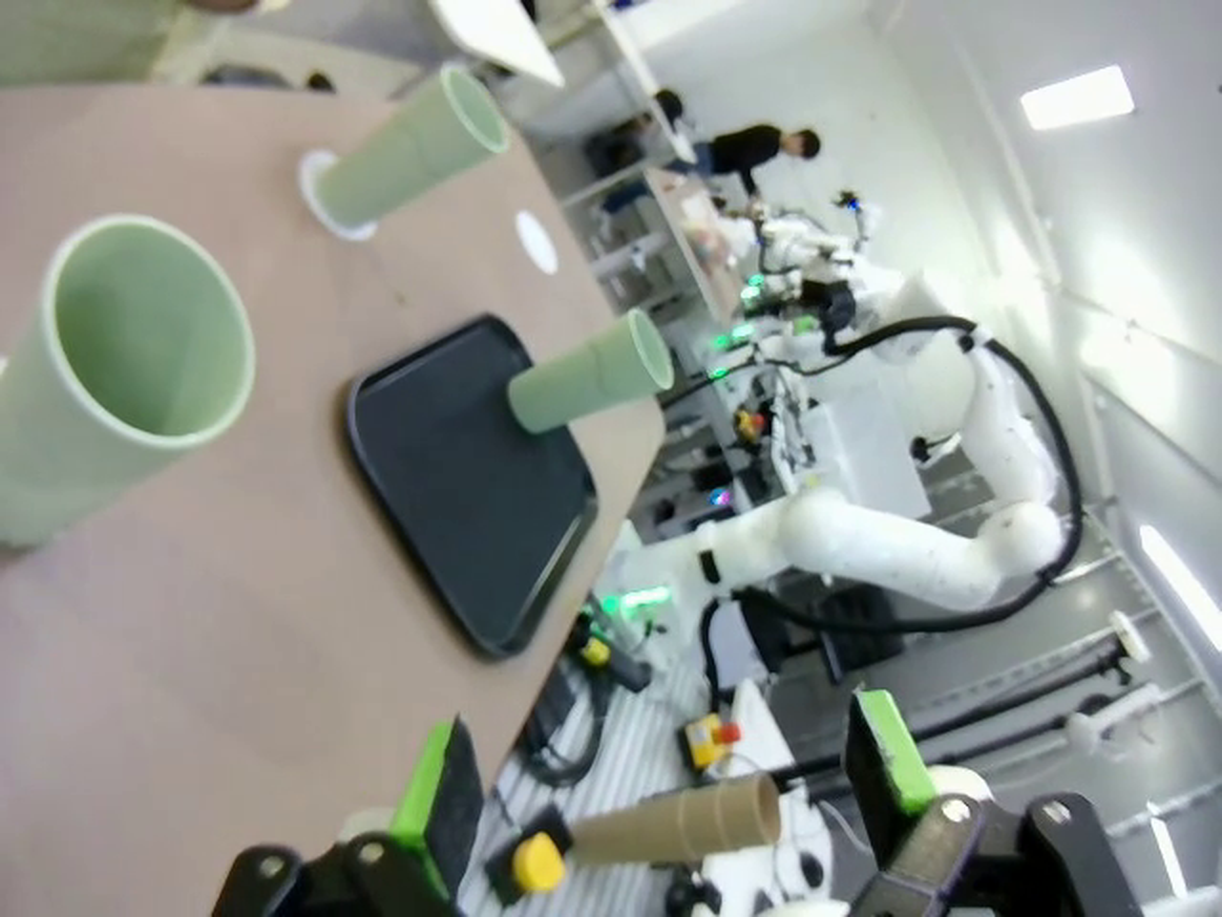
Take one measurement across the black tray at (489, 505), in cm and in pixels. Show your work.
Physical span ≈ 25.9 cm
Edges: (412, 353), (547, 604)
Span in the image = √((547 - 412)² + (604 - 353)²) = 285 px
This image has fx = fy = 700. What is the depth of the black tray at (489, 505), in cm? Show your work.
Distance from the camera = focal length × physical span / span in the image = 700 × 25.9 / 285 = 63.6 cm
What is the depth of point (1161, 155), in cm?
185.4
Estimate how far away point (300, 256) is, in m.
0.50
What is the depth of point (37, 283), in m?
0.28
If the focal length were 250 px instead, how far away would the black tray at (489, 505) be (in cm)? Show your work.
Distance from the camera = focal length × physical span / span in the image = 250 × 25.9 / 285 = 22.7 cm
